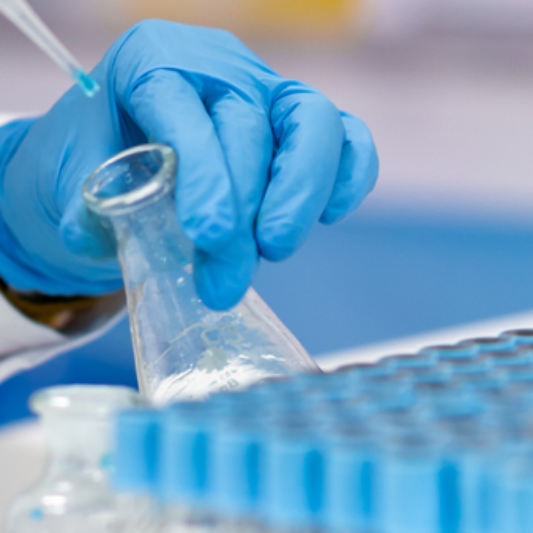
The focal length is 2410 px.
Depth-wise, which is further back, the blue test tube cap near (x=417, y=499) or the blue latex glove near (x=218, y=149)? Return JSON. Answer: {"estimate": "blue latex glove"}
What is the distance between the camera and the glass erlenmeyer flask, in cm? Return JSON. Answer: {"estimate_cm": 75.1}
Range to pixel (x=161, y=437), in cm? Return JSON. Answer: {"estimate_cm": 61.9}
